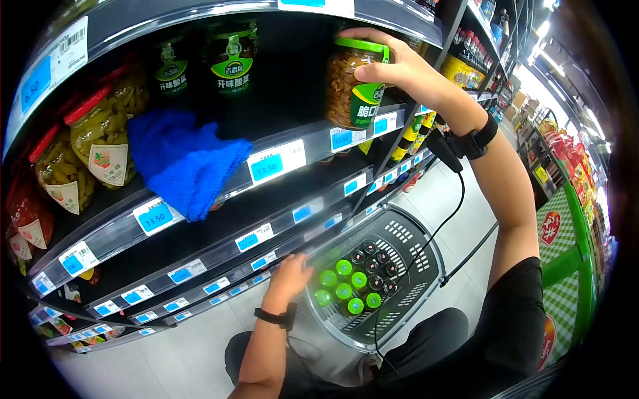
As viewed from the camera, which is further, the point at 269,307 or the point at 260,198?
the point at 260,198

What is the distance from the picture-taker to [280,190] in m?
0.459

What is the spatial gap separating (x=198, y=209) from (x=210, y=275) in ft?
1.276

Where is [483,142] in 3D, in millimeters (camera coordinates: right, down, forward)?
(214, -59, 186)

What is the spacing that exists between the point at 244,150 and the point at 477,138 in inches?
10.97

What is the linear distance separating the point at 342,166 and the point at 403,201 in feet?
3.033

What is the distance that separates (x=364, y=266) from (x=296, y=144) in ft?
2.270

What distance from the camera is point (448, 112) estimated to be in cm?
19.4

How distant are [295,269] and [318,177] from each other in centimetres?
22.2

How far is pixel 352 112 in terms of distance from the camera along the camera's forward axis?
231 mm

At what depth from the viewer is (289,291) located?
0.390 metres

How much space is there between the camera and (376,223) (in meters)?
0.791

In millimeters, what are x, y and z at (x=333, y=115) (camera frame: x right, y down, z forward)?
(24, -94, 246)

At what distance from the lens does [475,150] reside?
7.78 inches

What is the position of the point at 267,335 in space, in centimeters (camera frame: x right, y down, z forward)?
(-8.9, 28.2, 31.0)

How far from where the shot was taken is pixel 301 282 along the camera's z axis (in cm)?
42.1

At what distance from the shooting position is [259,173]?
0.803 feet

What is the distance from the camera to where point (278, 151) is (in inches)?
9.89

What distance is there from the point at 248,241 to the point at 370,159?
0.389 metres
